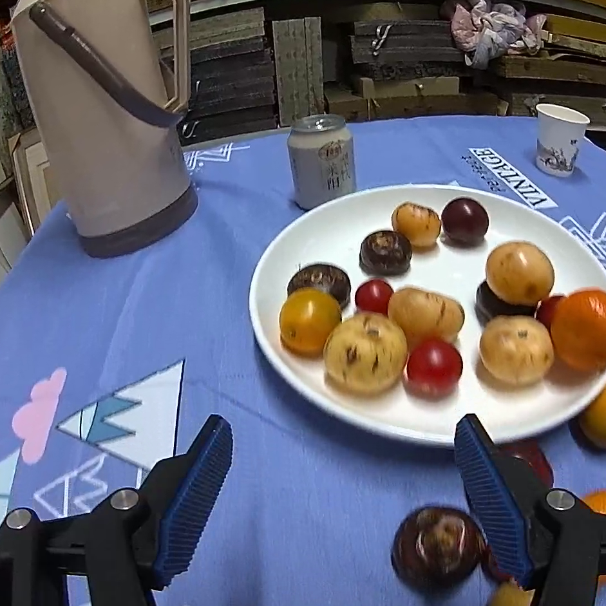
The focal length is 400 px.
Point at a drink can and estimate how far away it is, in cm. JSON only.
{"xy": [319, 143], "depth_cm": 34.3}
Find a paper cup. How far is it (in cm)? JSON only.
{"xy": [562, 125], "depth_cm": 39.0}
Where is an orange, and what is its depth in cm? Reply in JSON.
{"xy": [587, 329], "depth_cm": 18.3}
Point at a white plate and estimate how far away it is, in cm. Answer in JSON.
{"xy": [330, 233], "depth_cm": 32.9}
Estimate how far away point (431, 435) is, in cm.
17.2
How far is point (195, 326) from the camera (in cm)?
29.1
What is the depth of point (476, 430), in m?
0.11
